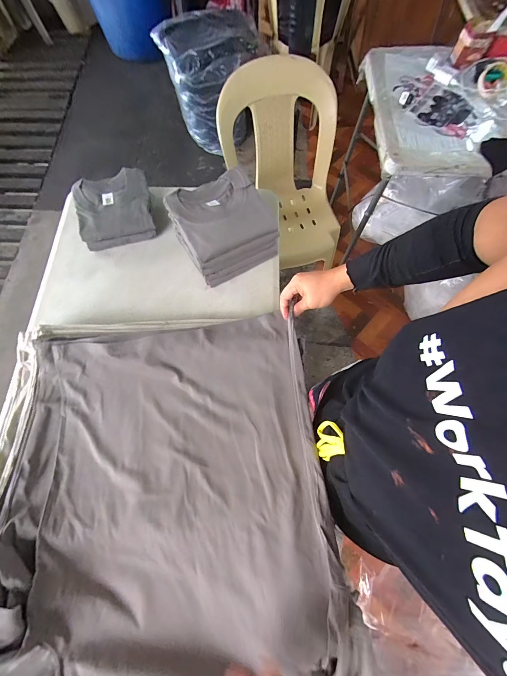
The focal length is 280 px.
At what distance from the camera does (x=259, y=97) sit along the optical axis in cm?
99.8

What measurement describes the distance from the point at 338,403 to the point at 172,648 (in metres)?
0.45

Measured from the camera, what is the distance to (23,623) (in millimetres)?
394

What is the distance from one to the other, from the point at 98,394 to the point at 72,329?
155 mm

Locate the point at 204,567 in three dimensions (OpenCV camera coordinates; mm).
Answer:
(-81, 376, 457)

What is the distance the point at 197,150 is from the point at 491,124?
177.4 cm

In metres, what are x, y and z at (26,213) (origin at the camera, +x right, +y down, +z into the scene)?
(-1.561, -0.855, 1.910)

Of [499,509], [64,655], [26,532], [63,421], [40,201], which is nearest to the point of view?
[499,509]

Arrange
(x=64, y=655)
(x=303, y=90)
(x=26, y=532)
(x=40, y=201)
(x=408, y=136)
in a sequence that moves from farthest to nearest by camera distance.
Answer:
(x=40, y=201) → (x=303, y=90) → (x=408, y=136) → (x=26, y=532) → (x=64, y=655)

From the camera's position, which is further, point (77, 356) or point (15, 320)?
point (15, 320)

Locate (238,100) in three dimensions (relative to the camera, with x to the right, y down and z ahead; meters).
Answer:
(-0.055, -0.863, 1.011)

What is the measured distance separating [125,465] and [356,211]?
5.605 ft

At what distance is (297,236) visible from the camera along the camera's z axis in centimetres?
119.2

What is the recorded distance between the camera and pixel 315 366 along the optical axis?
1.51m

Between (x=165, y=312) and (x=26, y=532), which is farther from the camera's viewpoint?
(x=165, y=312)

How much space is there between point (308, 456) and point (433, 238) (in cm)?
40.6

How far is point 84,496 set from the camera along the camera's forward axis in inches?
19.35

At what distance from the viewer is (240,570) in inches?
17.61

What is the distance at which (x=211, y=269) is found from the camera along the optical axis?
25.16 inches

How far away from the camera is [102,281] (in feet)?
2.29

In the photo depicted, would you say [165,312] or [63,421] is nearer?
[63,421]

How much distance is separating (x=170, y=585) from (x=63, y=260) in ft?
2.53

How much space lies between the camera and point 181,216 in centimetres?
61.3
